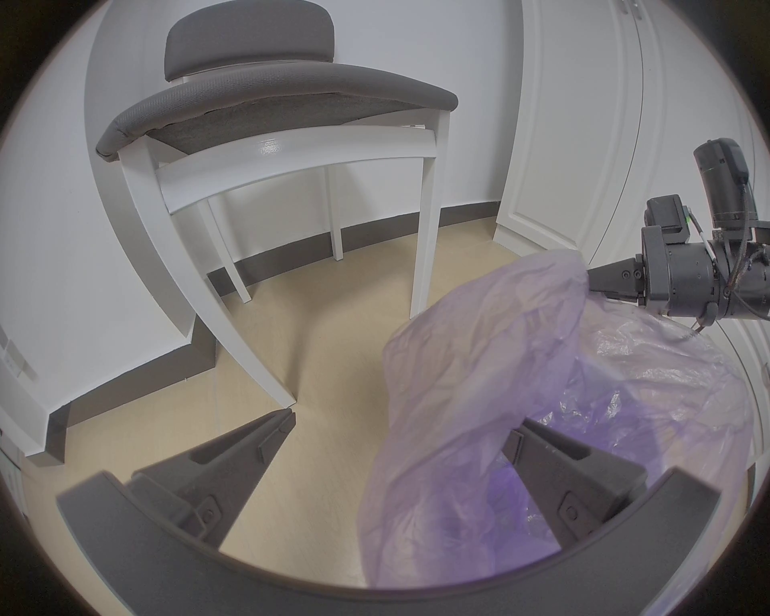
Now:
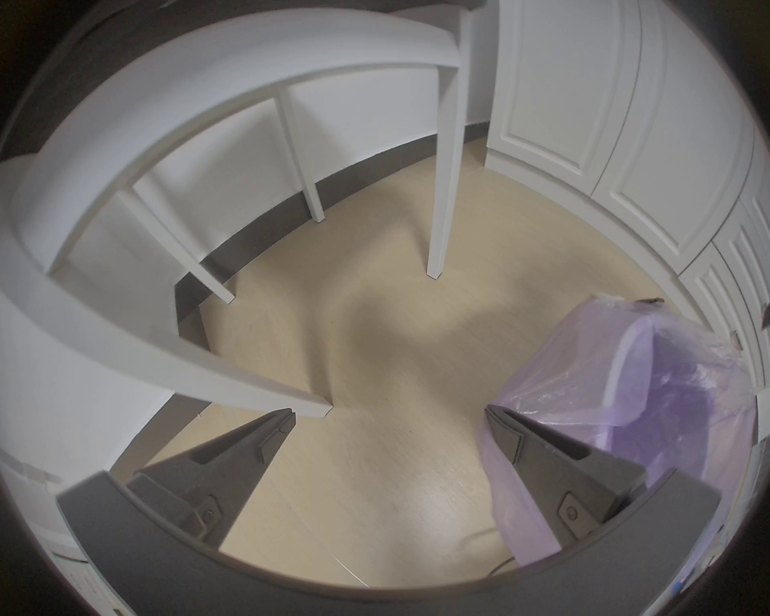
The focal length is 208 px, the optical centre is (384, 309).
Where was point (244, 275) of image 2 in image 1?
[264, 285]
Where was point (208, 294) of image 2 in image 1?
[232, 290]
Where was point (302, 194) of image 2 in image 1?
[329, 235]
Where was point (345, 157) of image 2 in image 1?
[371, 213]
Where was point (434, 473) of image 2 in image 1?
[363, 486]
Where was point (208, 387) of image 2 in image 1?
[213, 317]
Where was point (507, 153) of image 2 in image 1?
[512, 229]
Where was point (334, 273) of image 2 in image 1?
[335, 301]
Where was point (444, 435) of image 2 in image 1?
[382, 454]
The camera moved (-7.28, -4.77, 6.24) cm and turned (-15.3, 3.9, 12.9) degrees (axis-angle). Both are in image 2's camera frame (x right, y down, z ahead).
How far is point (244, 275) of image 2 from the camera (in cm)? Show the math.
Match in image 1: (264, 285)
Lens distortion: too large to triangulate
Depth by eye ~ 48.5 cm
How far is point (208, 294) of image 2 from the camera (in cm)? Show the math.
Match in image 1: (232, 290)
Lens distortion: too large to triangulate
Depth by eye ~ 46.1 cm
